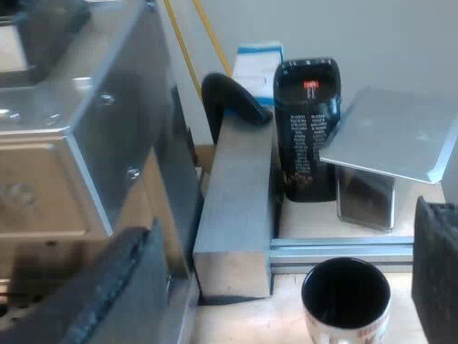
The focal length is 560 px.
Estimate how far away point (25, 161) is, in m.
0.36
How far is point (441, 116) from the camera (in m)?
0.67
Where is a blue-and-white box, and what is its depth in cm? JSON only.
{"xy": [257, 61], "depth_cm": 91.8}
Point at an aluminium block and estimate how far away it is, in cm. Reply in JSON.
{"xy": [236, 207], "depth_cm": 64.5}
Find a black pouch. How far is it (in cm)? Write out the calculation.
Location: (307, 130)
Opposite edges: (307, 58), (307, 201)
Size in pixels = 201 - 58 = 143 px
Real size: about 19.0 cm
Depth = focal length * real size / size in pixels = 560 * 19.0 / 143 = 74.4 cm
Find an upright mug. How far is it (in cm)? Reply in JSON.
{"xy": [346, 303], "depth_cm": 56.7}
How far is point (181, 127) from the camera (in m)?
0.61
